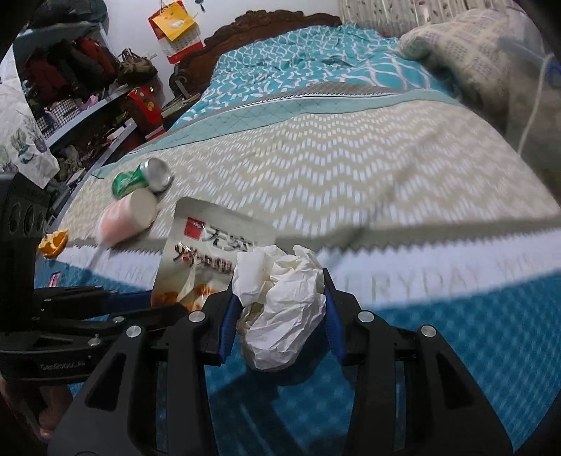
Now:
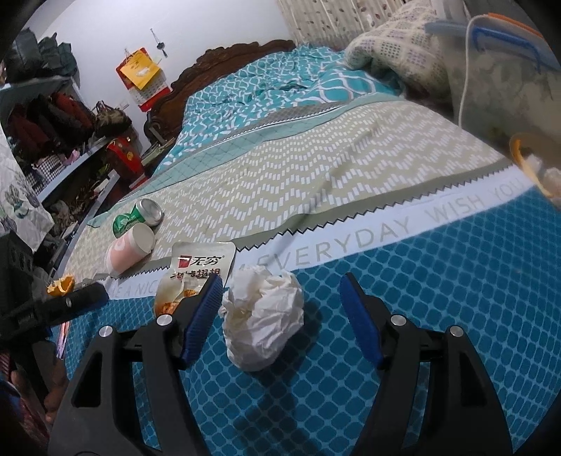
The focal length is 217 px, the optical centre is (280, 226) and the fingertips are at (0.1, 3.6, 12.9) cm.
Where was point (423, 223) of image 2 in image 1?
[492, 277]
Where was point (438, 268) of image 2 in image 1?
[497, 338]
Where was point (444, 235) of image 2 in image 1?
[509, 298]
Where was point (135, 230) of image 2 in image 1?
[133, 197]
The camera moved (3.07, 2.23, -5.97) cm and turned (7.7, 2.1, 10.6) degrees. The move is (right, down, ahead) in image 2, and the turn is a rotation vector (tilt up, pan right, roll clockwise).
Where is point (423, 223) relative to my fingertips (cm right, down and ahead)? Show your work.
Same point in image 1: (492, 277)
Lens distortion: too large to triangulate
Estimated depth ≈ 15.4 cm
Right of the camera ≈ 12.0 cm
Down from the camera ≈ -0.2 cm
From the fingertips = (right, down, depth) - fingertips = (12.0, -0.2, 15.4) - (0.1, 3.6, 12.9) = (11.9, -3.8, 2.5) cm
Between the fingers? no
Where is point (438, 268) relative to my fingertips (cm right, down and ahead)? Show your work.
Same point in image 1: (497, 338)
Lens distortion: too large to triangulate
Estimated depth ≈ 12.4 cm
Right of the camera ≈ 11.4 cm
Down from the camera ≈ 3.1 cm
From the fingertips = (right, down, depth) - fingertips = (11.4, 3.1, 12.4) - (0.1, 3.6, 12.9) = (11.3, -0.5, -0.5) cm
Between the fingers? no
